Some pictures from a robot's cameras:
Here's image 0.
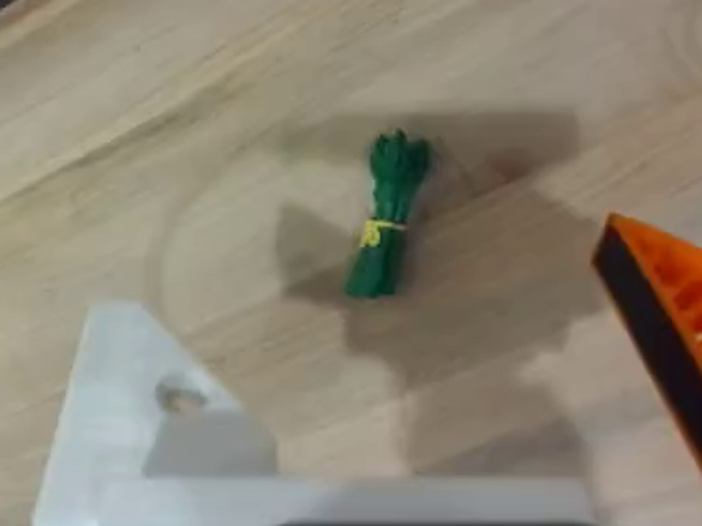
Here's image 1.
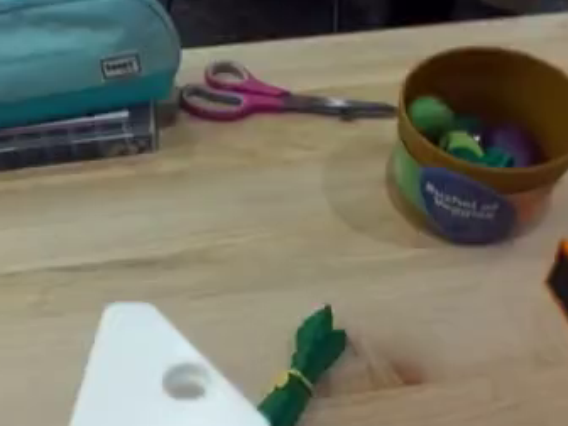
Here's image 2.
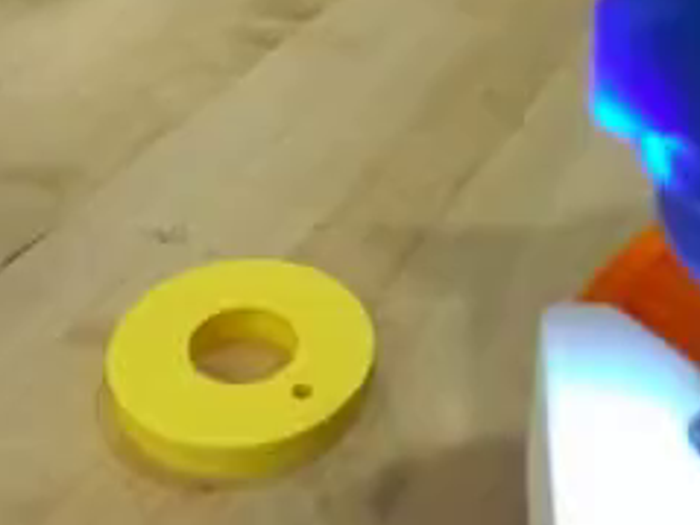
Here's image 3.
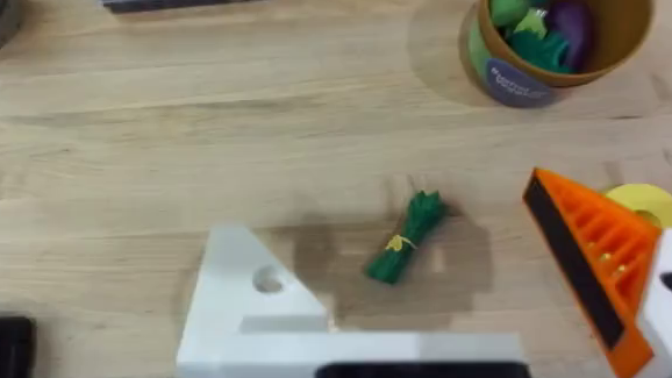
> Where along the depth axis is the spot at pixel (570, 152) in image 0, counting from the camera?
About 0.432m
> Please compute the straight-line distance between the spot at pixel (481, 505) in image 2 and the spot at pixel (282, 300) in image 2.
About 0.105m
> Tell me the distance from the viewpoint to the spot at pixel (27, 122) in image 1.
About 0.599m
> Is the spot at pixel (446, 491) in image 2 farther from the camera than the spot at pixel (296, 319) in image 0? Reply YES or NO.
NO
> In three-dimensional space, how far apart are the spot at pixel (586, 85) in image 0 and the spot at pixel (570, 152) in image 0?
About 0.042m
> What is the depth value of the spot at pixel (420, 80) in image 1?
About 0.496m
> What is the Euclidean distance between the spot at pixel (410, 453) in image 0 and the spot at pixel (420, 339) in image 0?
About 0.070m
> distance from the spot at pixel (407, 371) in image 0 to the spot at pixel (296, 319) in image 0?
About 0.076m
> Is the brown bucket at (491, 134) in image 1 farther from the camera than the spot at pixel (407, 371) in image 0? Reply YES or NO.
YES
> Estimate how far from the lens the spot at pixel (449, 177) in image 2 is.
About 0.476m
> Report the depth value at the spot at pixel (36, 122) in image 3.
About 0.460m
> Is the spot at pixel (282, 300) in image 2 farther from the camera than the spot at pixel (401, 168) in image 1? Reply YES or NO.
NO
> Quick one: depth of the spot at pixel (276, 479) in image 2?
About 0.354m
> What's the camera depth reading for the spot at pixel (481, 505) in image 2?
About 0.344m
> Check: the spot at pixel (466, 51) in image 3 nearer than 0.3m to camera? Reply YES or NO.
NO
